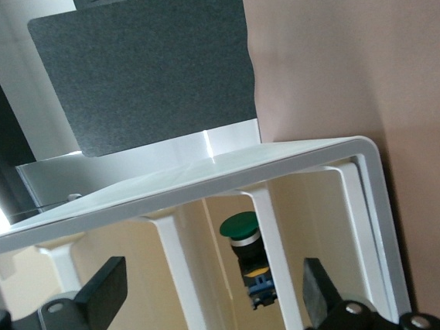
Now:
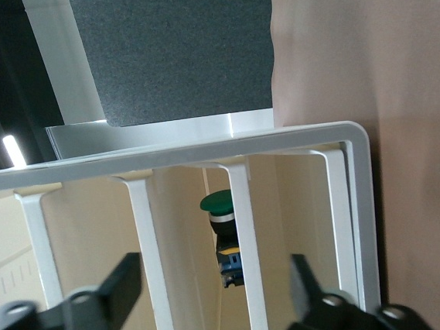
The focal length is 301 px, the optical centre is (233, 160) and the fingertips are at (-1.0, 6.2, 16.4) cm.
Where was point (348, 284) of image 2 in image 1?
[376, 291]
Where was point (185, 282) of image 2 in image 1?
[214, 310]
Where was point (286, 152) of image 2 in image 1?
[303, 171]
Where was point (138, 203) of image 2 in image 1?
[168, 240]
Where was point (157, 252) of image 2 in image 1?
[192, 287]
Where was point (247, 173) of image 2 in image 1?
[269, 196]
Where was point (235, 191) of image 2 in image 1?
[261, 214]
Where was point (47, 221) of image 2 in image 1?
[79, 271]
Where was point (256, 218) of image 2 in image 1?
[282, 237]
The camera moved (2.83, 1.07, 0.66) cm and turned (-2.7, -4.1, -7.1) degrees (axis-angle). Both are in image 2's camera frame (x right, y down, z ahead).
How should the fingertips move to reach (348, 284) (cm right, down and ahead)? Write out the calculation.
Match in image 1: (376, 291)
Lens distortion: small
Without the rotation = (376, 291) rotated by (2.7, 4.1, 7.1) degrees = (383, 297)
Shift in x = 383 - 348 = 35 px
Pixels from centre = 383 - 233 = 150 px
Depth = (focal length · move right - pixels from centre · move ahead) / shift = (301 · 2.83 - 150 · 0.66) / 35 = (851.83 - 99) / 35 = 752.83 / 35 = 21.5 cm
Right of the camera = (x - centre x) · depth / focal length = (348 - 233) · 21.5 / 301 = 8.2 cm
Down from the camera = (y - centre y) · depth / focal length = (284 - 160) · 21.5 / 301 = 8.9 cm
Offset = (right, down, depth) - fingertips = (8.2, 8.9, 21.5) - (-1.0, 6.2, 16.4) = (9.2, 2.7, 5.1) cm
Between the fingers? no
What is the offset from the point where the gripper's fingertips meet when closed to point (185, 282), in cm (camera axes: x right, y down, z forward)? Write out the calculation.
Match in image 1: (214, 310)
Lens distortion: small
Without the rotation = (214, 310) rotated by (2.7, 4.1, 7.1) degrees = (219, 290)
Shift in x = 219 - 185 = 34 px
Pixels from centre = 219 - 233 = -14 px
Depth = (focal length · move right - pixels from centre · move ahead) / shift = (301 · 2.83 - (-14) · 0.66) / 34 = (851.83 - (-9.24)) / 34 = 861.07 / 34 = 25.3 cm
Right of the camera = (x - centre x) · depth / focal length = (185 - 233) · 25.3 / 301 = -4.0 cm
Down from the camera = (y - centre y) · depth / focal length = (282 - 160) · 25.3 / 301 = 10.3 cm
Offset = (right, down, depth) - fingertips = (-4.0, 10.3, 25.3) - (-1.0, 6.2, 16.4) = (-3.0, 4.1, 8.9) cm
Between the fingers? no
